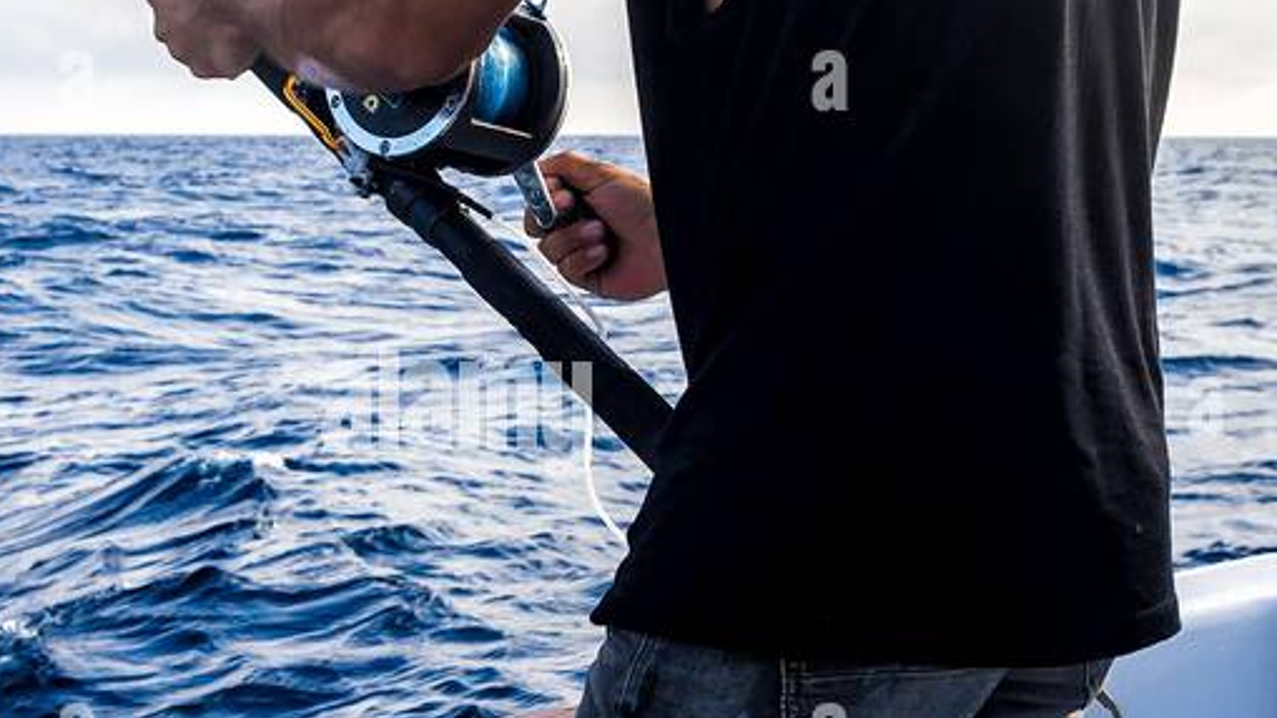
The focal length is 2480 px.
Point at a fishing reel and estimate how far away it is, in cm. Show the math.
Location: (470, 114)
Edges: (347, 149), (568, 89)
Size in the image = √((568 − 347)² + (149 − 89)²) = 229 px
True size ≈ 15.1 cm
Distance from the camera = focal length × true size / size in the image = 2480 × 15.1 / 229 = 163.5 cm
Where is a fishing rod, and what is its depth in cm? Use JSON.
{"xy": [352, 126], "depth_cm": 172.6}
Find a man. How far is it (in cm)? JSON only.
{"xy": [819, 445], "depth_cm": 129.3}
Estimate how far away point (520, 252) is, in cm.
185.9
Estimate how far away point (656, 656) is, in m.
1.336
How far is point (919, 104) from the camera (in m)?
1.269
